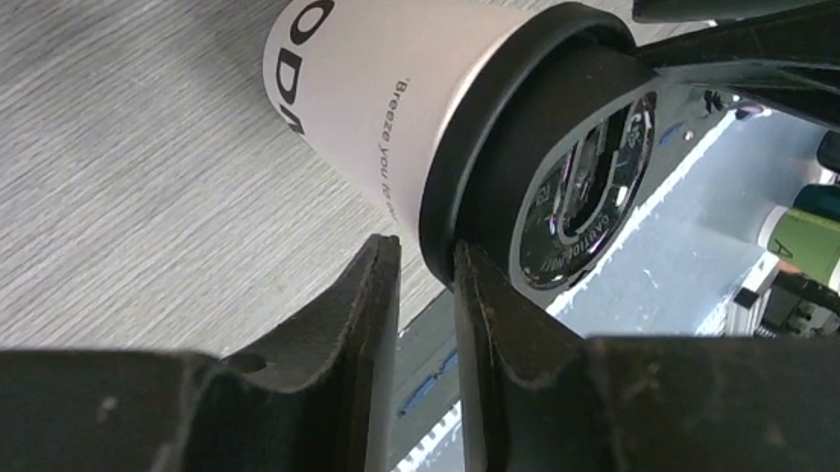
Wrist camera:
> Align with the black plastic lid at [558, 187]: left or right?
right
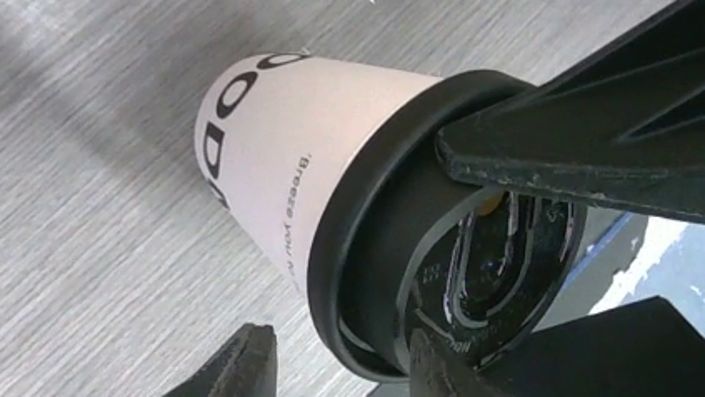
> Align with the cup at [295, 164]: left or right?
left
